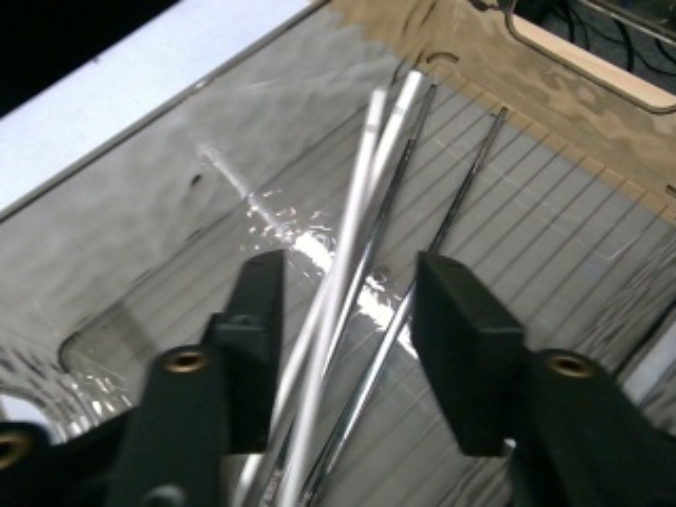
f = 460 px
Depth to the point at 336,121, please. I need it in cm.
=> 24 cm
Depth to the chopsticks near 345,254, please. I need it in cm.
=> 21 cm
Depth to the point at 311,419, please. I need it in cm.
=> 18 cm
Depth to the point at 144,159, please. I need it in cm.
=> 16 cm
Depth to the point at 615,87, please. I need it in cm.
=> 21 cm
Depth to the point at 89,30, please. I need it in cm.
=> 31 cm
